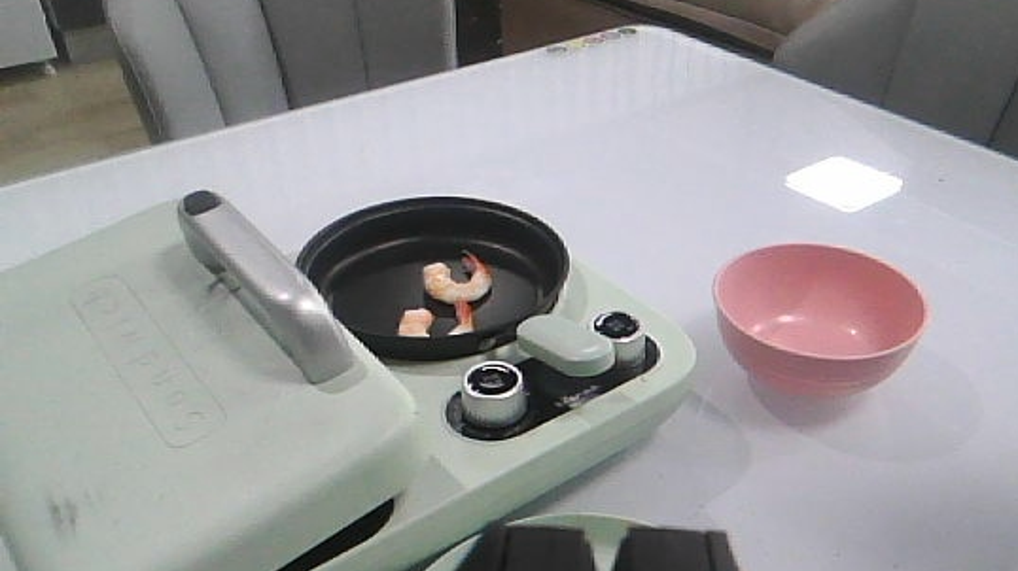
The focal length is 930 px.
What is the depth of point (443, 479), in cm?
46.0
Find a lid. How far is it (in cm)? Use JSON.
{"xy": [178, 462], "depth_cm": 39.4}
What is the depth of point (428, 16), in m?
1.369
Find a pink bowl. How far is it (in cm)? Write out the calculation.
Position in the image: (822, 320)
Edges: (718, 319), (926, 319)
Size in the image = 926 - 718 = 208 px
Actual size: about 14.0 cm
Depth = focal length * actual size / size in the image = 930 * 14.0 / 208 = 62.6 cm
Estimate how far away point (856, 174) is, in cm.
87.7
